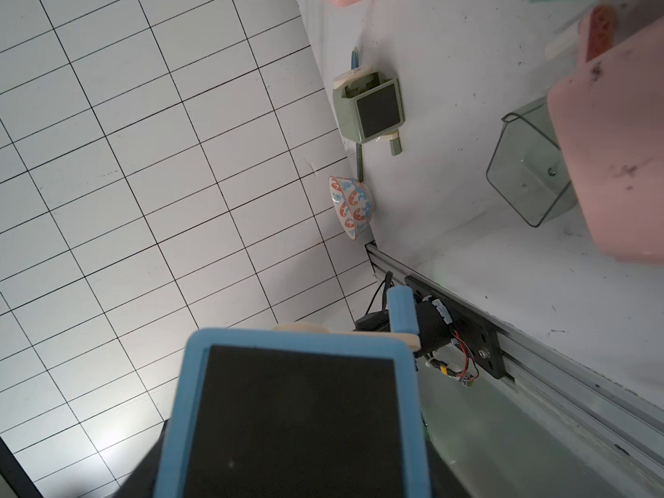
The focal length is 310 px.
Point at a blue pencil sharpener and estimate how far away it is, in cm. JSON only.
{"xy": [295, 433], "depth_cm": 6.7}
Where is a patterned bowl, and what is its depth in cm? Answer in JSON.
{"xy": [353, 204], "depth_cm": 52.8}
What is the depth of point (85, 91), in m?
0.61
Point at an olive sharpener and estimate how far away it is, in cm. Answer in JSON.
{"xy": [372, 110], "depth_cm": 33.9}
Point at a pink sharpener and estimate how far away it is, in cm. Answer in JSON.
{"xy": [658, 141], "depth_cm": 10.0}
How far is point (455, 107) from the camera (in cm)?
26.7
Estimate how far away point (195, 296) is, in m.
0.70
